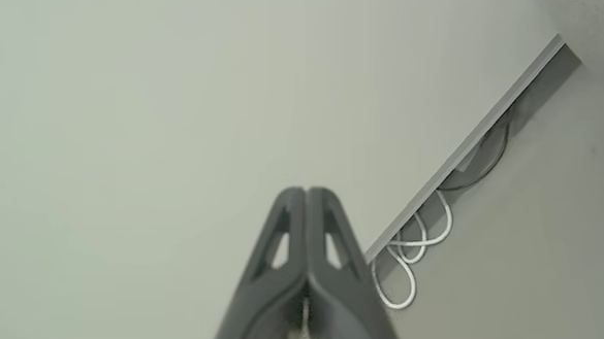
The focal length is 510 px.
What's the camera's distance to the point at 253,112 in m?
approximately 0.696 m
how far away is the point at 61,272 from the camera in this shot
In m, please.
approximately 0.778 m
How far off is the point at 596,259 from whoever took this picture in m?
approximately 0.574 m
